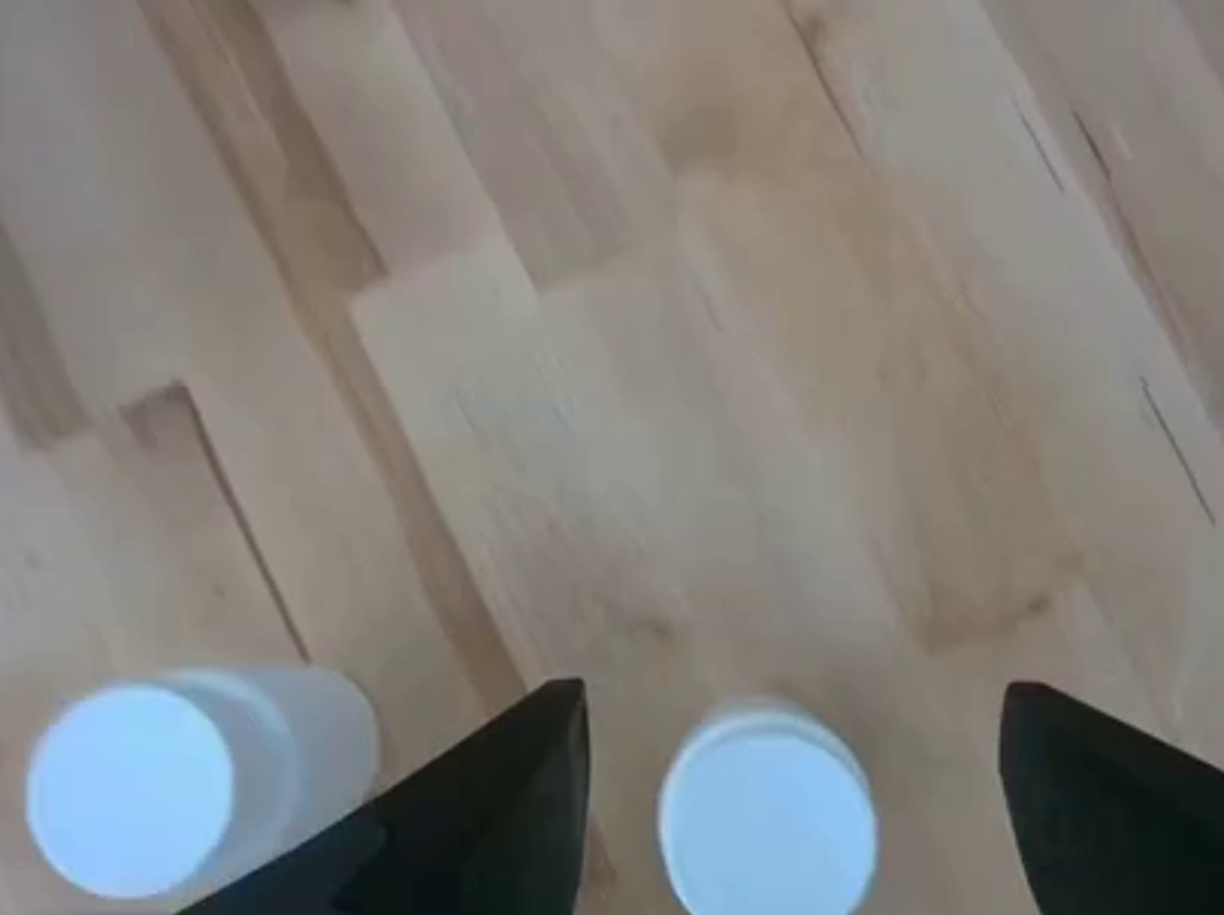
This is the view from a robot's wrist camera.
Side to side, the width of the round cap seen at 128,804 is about 1.4 in.
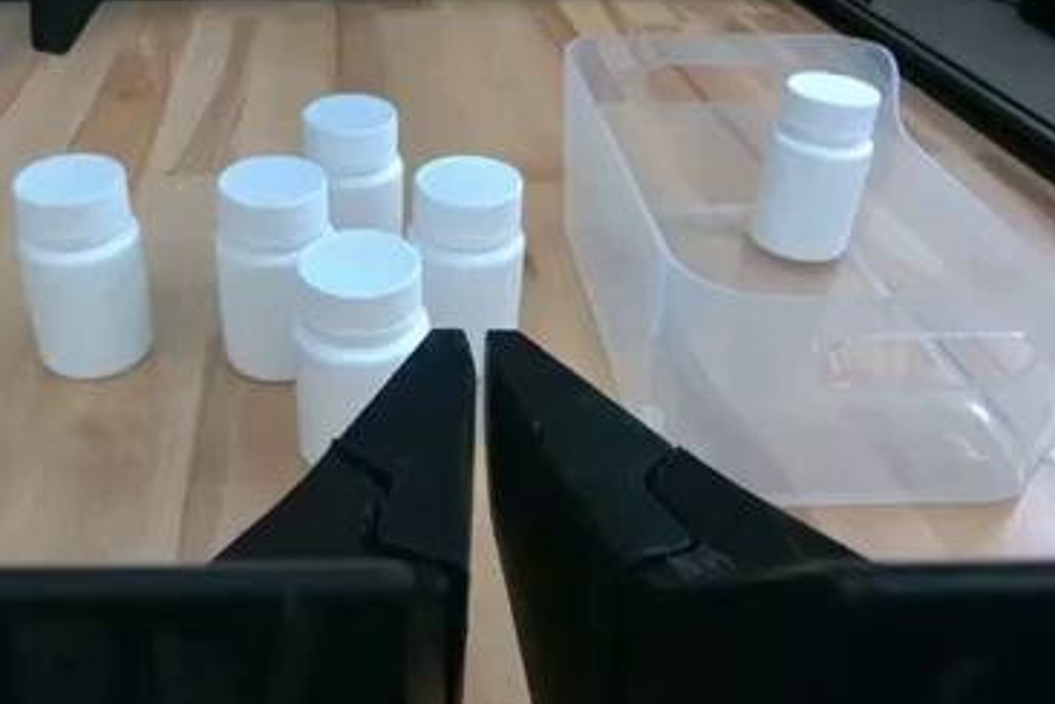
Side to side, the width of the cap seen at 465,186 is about 1.3 in.
